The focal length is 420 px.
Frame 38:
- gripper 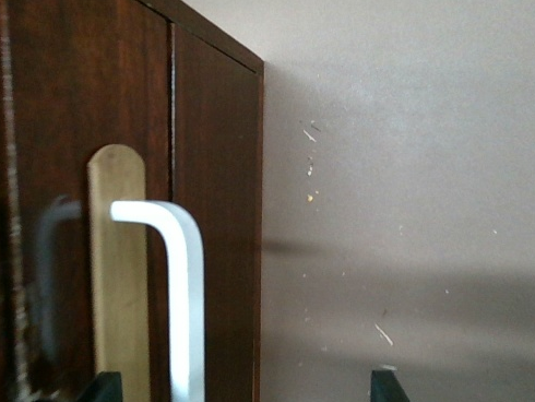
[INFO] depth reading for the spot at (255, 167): 293 mm.
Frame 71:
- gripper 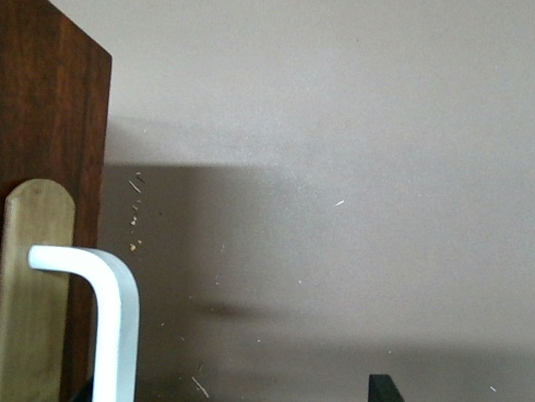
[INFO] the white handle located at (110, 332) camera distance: 123 mm.
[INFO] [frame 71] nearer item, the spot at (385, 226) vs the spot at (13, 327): The spot at (13, 327).
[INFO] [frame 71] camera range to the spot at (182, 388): 276 mm.
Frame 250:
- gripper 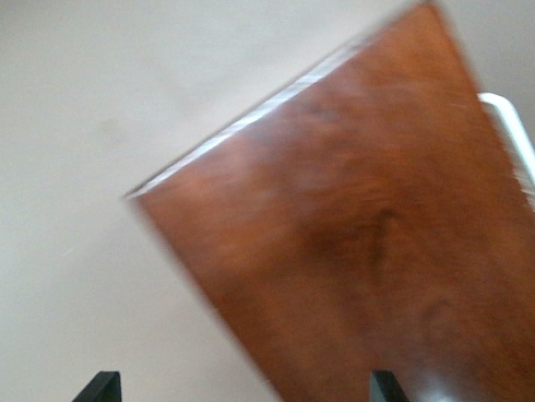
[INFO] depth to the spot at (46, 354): 580 mm.
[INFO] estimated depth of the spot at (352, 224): 316 mm.
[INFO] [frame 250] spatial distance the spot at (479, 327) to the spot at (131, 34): 463 mm.
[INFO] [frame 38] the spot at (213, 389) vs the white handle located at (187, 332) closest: The white handle located at (187, 332).
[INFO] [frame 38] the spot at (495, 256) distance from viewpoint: 252 mm.
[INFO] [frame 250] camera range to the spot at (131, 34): 488 mm.
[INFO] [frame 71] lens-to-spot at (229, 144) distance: 288 mm.
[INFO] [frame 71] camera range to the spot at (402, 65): 272 mm.
